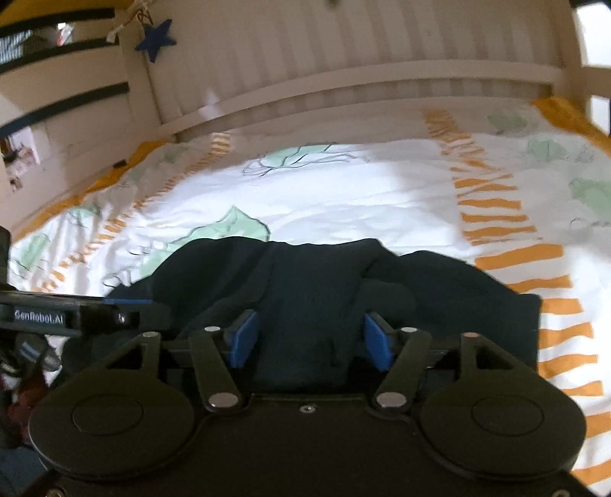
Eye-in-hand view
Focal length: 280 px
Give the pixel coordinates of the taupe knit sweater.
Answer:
not in this picture
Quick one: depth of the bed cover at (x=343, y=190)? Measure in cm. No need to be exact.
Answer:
46
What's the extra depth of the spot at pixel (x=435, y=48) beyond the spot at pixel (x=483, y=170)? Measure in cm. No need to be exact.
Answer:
33
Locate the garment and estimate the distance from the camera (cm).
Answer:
(x=313, y=283), 21 centimetres
